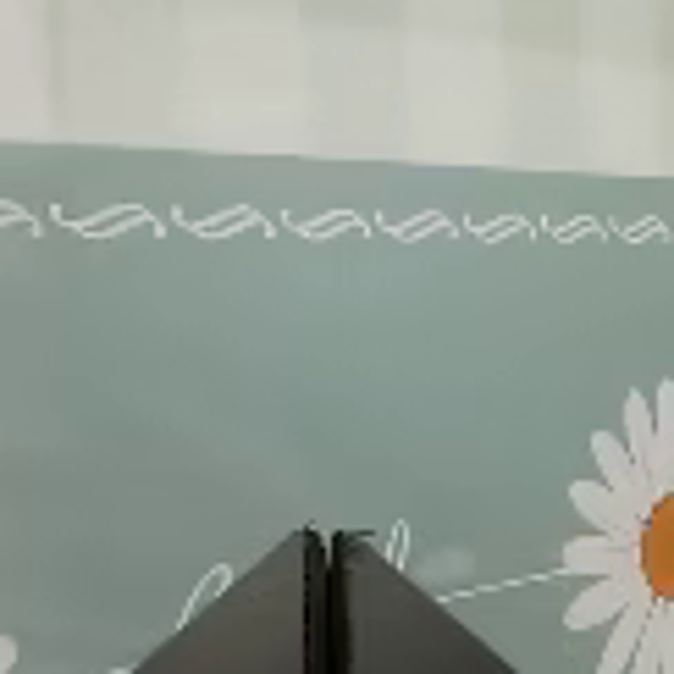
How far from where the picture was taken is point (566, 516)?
436 mm

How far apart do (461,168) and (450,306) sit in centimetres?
4.3

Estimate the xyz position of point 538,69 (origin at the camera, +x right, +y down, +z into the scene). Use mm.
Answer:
(65, -86, 430)

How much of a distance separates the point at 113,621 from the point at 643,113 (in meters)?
0.257

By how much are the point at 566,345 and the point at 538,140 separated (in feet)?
0.221

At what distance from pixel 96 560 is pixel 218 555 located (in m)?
0.036

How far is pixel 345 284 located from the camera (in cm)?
38.1

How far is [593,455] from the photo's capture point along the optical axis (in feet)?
1.457

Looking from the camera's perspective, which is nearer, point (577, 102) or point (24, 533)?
point (24, 533)

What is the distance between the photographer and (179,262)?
0.346 m

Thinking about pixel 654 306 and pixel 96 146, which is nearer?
pixel 96 146

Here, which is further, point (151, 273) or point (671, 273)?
point (671, 273)

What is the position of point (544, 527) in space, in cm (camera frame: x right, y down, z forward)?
(6.7, 6.2, 42.9)

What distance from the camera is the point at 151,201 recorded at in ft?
1.121

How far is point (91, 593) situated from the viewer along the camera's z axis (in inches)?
12.92

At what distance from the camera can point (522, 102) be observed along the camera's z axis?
0.426 meters

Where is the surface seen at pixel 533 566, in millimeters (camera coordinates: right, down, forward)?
(63, 74, 426)

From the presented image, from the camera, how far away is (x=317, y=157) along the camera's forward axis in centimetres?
37.5

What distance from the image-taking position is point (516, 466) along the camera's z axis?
422 mm

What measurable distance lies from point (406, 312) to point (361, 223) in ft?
0.099

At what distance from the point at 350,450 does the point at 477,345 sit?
0.195 feet
